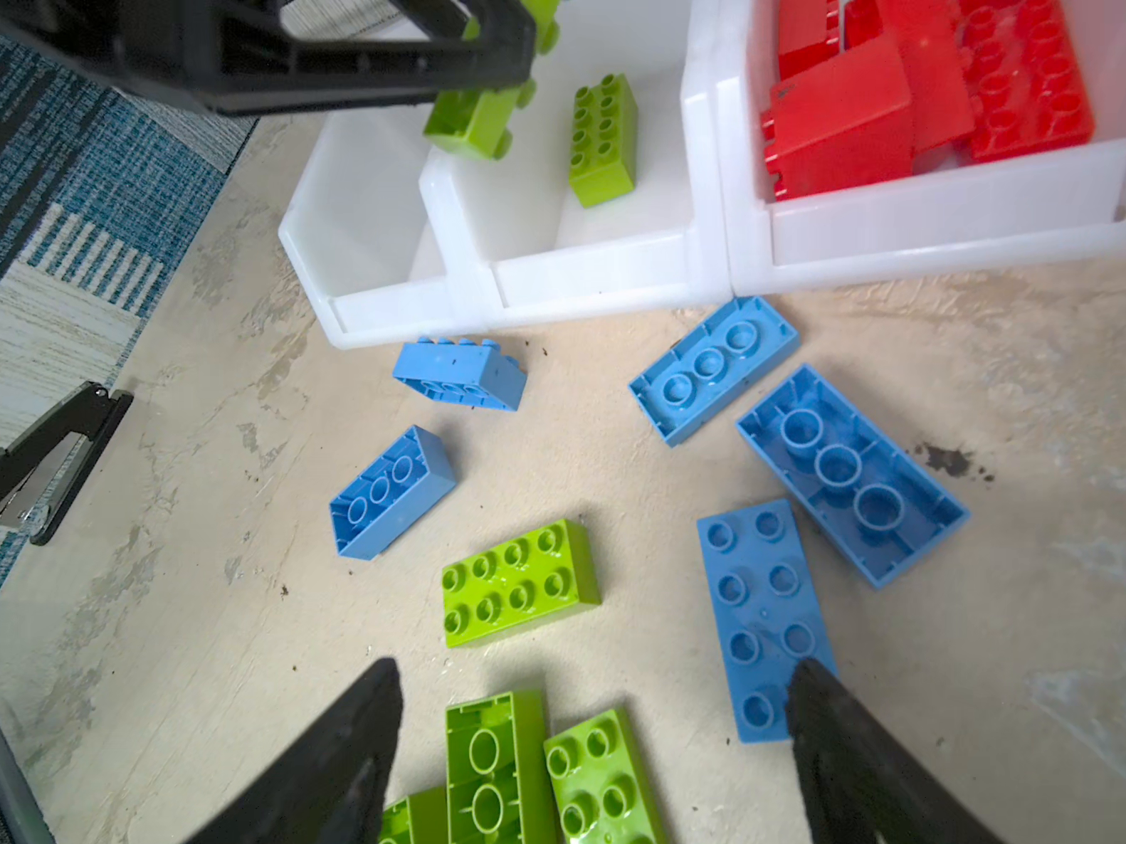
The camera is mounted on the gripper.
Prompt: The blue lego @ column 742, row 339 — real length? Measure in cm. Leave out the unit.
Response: 6.5

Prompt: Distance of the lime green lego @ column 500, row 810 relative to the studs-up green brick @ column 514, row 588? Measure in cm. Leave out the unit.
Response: 6.9

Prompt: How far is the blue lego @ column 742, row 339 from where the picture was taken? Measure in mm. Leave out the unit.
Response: 198

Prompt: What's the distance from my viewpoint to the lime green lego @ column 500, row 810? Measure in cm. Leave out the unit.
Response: 16.7

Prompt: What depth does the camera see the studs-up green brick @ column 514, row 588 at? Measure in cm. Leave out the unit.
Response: 18.7

